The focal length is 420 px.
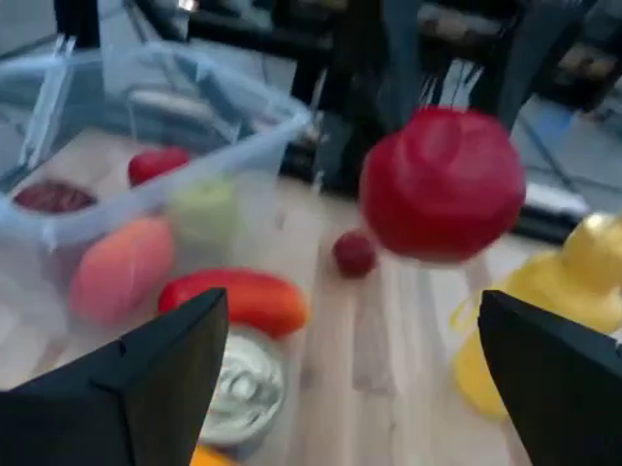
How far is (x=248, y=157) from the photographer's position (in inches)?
12.28

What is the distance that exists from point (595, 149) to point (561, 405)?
14.027 feet

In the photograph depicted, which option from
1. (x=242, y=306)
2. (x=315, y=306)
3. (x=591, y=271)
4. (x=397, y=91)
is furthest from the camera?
(x=315, y=306)

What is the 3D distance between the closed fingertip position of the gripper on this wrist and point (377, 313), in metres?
0.315

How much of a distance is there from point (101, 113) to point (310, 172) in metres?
0.270

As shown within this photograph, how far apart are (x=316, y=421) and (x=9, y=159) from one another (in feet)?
1.375

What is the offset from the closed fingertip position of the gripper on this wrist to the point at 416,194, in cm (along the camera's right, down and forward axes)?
(2.5, -3.2, 3.7)

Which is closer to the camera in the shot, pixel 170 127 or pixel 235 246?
pixel 235 246

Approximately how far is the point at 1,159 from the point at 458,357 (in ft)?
1.643

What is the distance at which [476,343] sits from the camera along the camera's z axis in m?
0.350

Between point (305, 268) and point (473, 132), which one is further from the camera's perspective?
point (305, 268)

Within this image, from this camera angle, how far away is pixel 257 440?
0.959 feet

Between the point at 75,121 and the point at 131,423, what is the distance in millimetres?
542

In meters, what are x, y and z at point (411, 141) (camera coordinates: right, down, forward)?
(0.036, -0.033, 0.151)

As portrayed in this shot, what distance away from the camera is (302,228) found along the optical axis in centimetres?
48.9

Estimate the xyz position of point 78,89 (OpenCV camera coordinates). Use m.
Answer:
(-0.265, -0.163, 0.480)

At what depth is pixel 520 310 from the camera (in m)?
0.090

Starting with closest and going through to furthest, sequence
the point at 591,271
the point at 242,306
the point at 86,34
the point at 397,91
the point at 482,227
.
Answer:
the point at 482,227
the point at 397,91
the point at 591,271
the point at 242,306
the point at 86,34

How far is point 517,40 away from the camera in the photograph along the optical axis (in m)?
0.184

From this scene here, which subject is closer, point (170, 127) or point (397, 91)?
point (397, 91)

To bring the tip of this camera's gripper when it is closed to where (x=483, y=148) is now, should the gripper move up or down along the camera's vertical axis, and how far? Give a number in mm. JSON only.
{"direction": "up", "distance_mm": 49}

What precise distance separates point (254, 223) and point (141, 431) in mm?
412

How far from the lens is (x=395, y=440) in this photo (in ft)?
1.041

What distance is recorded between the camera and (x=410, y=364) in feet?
1.232

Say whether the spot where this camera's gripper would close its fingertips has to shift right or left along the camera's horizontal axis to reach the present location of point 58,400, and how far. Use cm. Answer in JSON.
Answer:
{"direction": "left", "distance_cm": 3.9}

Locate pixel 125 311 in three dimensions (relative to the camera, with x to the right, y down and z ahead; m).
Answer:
(-0.147, 0.062, 0.333)

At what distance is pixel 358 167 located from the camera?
54.7cm
